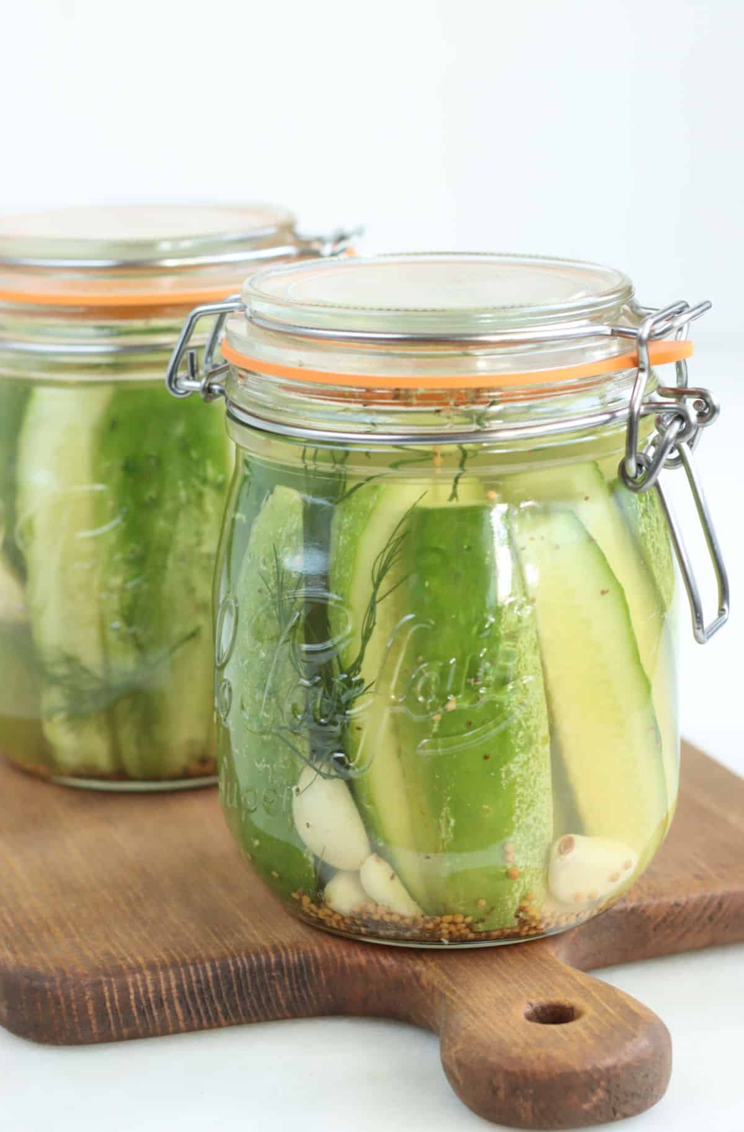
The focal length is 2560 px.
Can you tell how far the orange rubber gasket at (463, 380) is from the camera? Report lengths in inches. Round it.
Approximately 22 inches.
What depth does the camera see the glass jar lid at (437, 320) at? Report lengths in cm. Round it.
Looks like 55 centimeters.
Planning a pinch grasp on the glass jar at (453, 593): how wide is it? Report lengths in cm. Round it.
Roughly 11 centimeters.
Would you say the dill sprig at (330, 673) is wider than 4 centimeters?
No
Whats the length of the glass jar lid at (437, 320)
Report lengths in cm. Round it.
Probably 10 centimeters.
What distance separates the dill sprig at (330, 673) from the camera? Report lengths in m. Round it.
Close to 0.57 meters.
